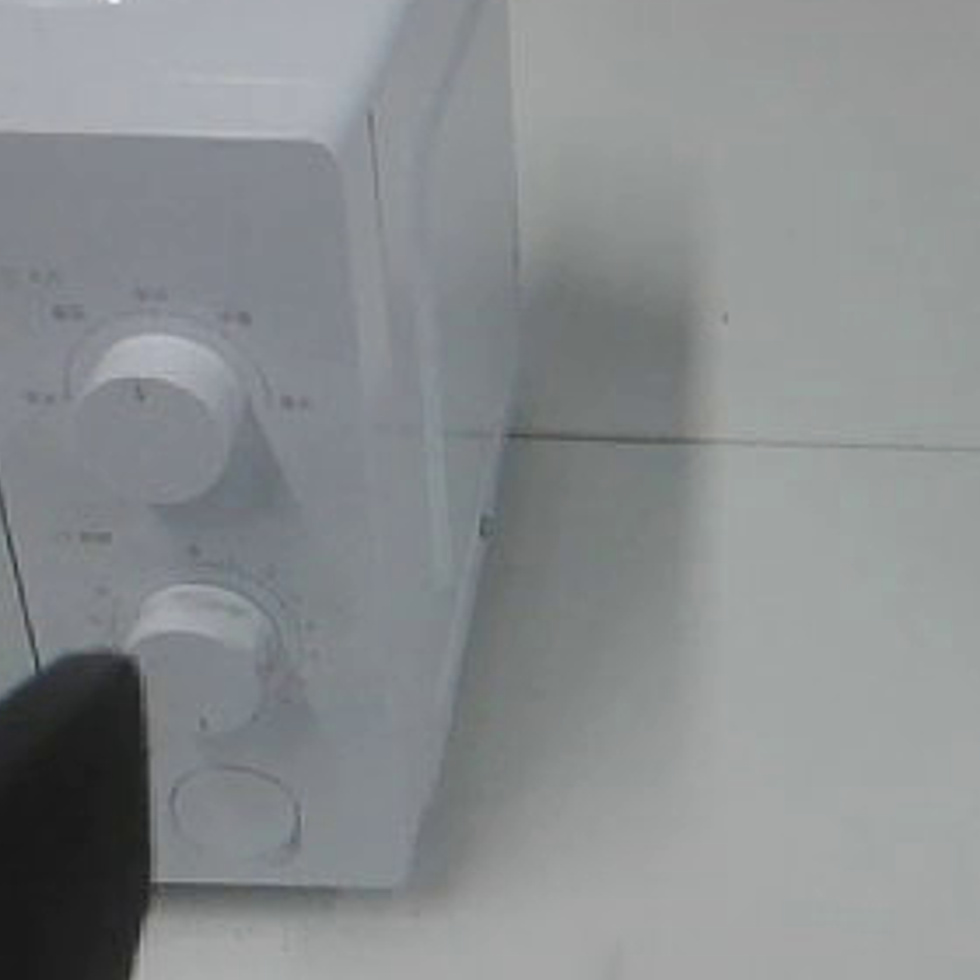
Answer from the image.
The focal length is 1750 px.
**Compared to 2 in, is the round button at (162, 397) wider? Return JSON.**
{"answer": false}

